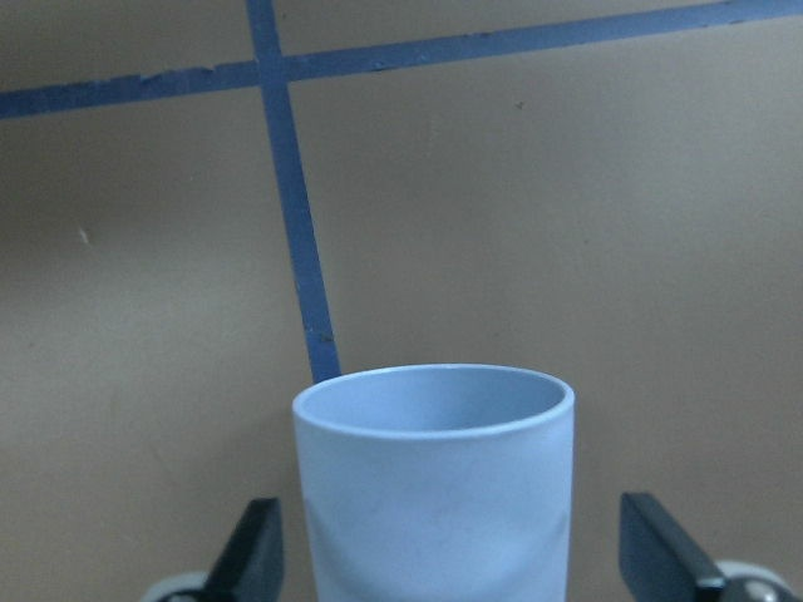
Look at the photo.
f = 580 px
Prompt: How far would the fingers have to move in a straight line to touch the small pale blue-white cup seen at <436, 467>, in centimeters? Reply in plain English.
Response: Right now, the small pale blue-white cup seen at <436, 467> is 3.1cm from the gripper tips.

